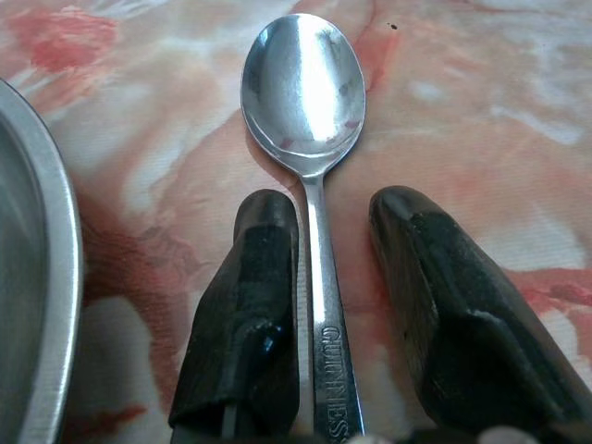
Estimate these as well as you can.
From the viewpoint of this photo, the surface at column 334, row 228 is 11.1 cm away.
In the real scene, the surface at column 363, row 215 and the surface at column 377, row 74 are separated by 6.1 cm, point to point.
The surface at column 554, row 230 is at a depth of 10.4 cm.
